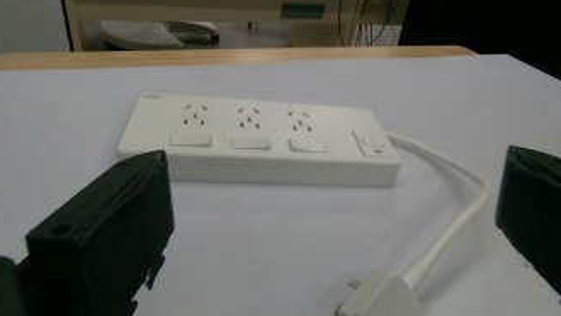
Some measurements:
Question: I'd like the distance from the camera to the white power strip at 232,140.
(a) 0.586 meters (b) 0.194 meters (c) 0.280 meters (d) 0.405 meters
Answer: (c)

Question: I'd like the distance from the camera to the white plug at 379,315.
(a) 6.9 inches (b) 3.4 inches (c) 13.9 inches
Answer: (a)

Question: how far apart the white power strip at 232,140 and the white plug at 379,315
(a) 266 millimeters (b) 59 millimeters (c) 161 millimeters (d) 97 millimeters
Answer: (c)

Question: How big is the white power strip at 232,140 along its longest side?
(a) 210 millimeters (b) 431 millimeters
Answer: (a)

